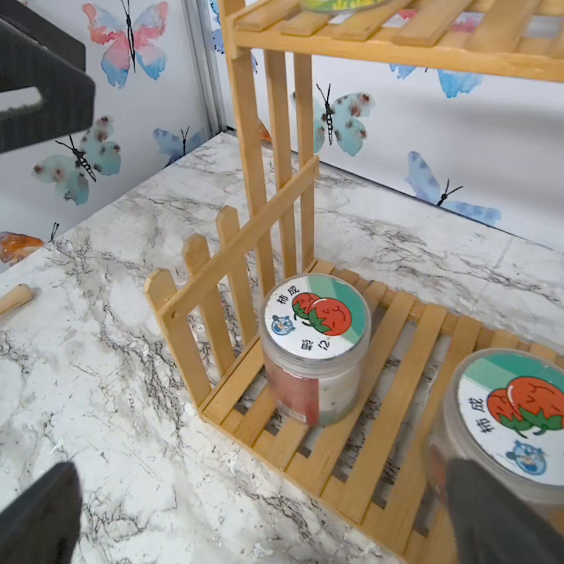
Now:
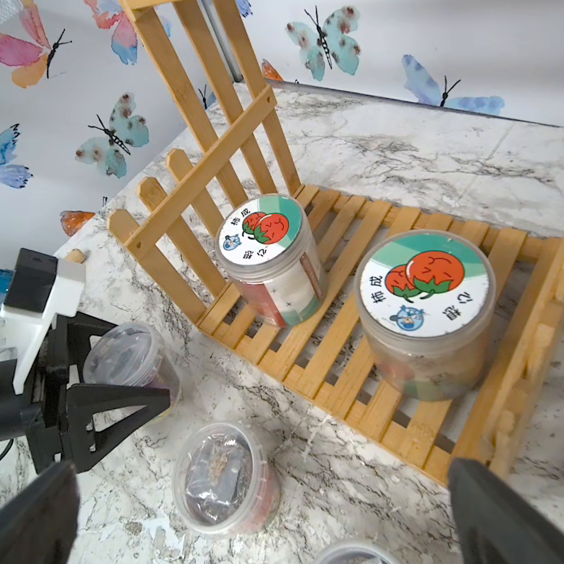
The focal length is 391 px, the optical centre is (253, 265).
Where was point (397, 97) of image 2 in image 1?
[394, 186]
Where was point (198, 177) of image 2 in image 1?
[243, 242]
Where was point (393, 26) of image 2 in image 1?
[407, 122]
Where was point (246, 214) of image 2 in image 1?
[295, 293]
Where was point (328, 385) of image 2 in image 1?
[376, 508]
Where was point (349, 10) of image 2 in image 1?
[365, 97]
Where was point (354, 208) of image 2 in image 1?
[376, 295]
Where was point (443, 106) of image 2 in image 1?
[440, 206]
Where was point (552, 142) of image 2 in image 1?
[551, 263]
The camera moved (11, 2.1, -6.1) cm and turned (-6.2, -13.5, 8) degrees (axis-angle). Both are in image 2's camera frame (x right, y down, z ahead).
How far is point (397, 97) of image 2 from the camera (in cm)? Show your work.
Match in image 1: (394, 186)
Lens distortion: small, but non-square pixels can throw off triangulation
Estimated depth ≈ 55.5 cm
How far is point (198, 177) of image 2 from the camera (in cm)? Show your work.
Match in image 1: (243, 242)
Lens distortion: small, but non-square pixels can throw off triangulation
Estimated depth ≈ 36.0 cm
